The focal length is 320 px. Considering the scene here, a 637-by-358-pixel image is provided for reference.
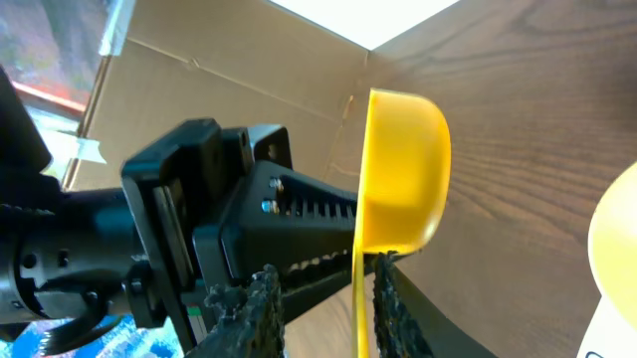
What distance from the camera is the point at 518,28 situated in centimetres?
41.0

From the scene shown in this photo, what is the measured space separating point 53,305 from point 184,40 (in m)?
0.787

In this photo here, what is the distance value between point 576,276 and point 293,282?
26.5cm

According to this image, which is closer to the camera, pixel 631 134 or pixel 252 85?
pixel 631 134

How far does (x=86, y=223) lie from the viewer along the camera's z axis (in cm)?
12.3

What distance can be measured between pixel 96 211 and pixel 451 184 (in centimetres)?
40.7

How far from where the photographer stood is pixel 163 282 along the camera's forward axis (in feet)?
0.375

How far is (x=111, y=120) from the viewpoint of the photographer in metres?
0.767

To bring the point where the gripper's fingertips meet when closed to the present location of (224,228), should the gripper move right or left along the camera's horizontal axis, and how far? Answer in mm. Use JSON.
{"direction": "left", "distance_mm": 30}

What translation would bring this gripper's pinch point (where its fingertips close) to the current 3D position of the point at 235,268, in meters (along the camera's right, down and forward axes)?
(-0.027, -0.004, 0.015)

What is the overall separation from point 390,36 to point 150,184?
2.641ft

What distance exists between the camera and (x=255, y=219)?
0.113 metres

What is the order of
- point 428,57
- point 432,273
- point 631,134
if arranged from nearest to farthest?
1. point 631,134
2. point 432,273
3. point 428,57

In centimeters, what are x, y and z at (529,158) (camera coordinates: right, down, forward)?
(22.4, -2.0, 33.7)

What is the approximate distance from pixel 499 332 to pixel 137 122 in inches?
32.31

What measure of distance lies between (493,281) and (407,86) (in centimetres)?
42.1

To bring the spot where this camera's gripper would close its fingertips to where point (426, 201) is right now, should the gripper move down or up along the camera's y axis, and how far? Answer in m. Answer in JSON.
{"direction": "up", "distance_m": 0.027}

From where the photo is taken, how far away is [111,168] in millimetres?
783

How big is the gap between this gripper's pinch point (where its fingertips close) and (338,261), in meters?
0.038

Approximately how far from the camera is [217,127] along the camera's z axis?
5.42 inches

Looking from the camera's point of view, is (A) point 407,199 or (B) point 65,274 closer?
(A) point 407,199

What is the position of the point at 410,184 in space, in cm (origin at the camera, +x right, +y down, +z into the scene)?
(2.9, 0.2, 9.8)

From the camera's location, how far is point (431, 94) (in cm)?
54.9

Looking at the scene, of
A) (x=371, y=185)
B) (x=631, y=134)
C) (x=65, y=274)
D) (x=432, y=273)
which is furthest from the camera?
(x=432, y=273)

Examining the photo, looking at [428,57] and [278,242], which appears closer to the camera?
[278,242]

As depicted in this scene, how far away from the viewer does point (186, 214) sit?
0.374 feet

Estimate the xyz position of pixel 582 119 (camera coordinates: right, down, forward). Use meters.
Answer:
(0.249, -0.054, 0.298)
